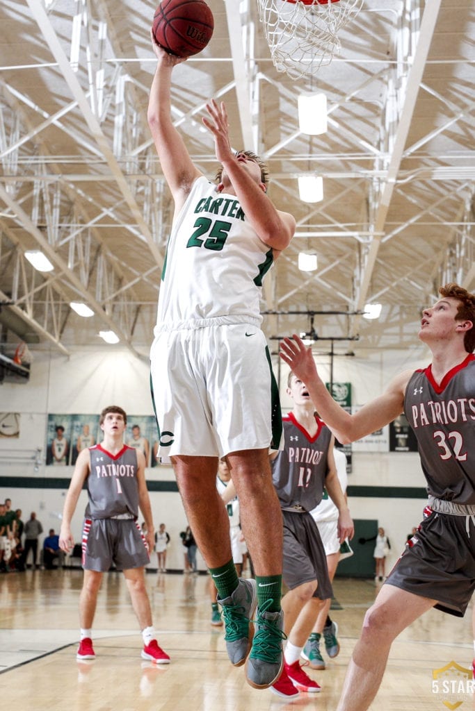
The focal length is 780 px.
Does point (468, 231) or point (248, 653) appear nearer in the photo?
point (248, 653)

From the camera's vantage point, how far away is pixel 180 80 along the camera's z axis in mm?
13344

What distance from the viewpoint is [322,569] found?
6.52 metres

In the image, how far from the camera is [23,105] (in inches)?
566

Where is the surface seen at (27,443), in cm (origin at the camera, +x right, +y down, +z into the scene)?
(-651, 273, 2412)

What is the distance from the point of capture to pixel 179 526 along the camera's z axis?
23.6 meters

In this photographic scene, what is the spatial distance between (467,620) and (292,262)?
427 inches

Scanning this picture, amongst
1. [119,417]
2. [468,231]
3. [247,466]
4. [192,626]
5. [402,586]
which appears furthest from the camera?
[468,231]

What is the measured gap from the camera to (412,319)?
78.8ft

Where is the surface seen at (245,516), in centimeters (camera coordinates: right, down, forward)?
(3, 63, 303)

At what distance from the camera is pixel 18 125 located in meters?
13.9

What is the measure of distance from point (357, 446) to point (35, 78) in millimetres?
14448

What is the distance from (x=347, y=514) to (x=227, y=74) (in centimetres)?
915

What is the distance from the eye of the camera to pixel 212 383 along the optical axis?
306cm

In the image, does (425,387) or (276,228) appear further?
(425,387)

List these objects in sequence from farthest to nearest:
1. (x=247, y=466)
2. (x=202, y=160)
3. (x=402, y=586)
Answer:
(x=202, y=160) > (x=402, y=586) > (x=247, y=466)

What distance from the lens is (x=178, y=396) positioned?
3.09 m

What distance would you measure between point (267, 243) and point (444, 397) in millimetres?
1392

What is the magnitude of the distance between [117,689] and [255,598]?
305 centimetres

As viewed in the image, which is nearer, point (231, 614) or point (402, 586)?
point (231, 614)

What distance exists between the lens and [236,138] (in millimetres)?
15219

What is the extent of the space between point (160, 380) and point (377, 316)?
16449 mm

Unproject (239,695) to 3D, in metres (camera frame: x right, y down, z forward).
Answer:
(0.02, 2.48, 5.67)
